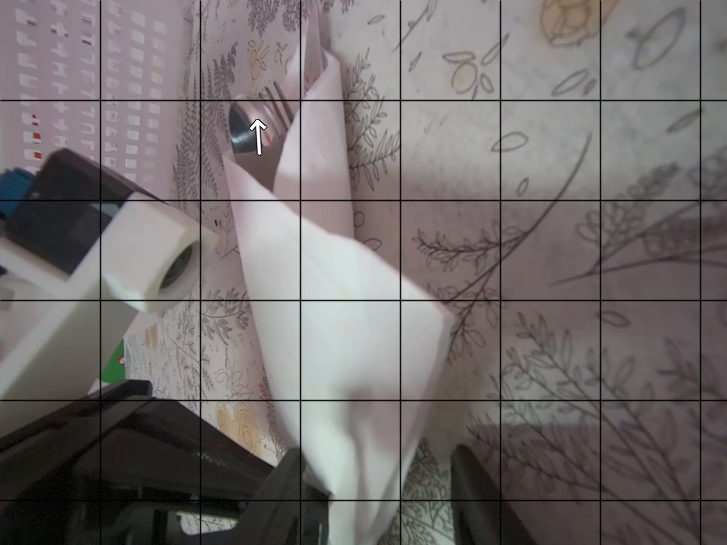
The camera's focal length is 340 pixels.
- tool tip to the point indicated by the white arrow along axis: 9 cm
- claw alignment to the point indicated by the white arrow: Left: 5 cm, then up: 8 cm
